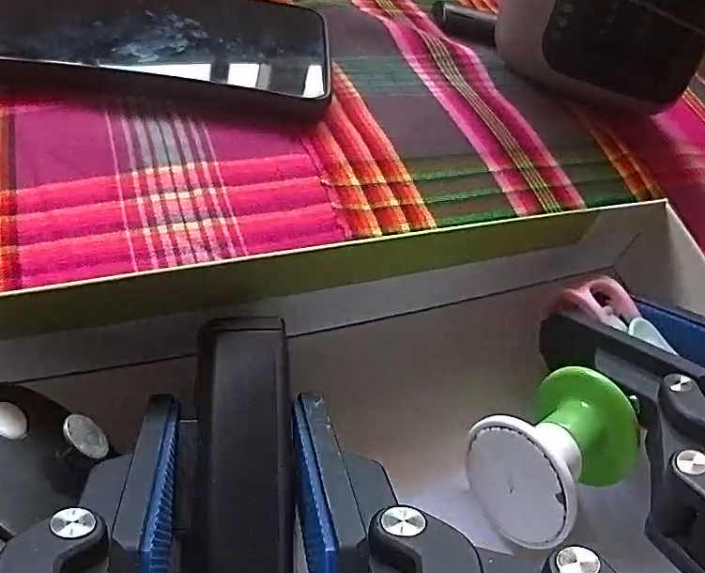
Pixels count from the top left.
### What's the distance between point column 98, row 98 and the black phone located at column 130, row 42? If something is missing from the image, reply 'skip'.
27 millimeters.

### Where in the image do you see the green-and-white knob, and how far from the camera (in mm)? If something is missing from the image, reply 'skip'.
column 547, row 460, 113 millimeters

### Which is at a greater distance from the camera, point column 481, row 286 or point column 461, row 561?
Point column 481, row 286.

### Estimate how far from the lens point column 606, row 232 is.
171 millimeters.

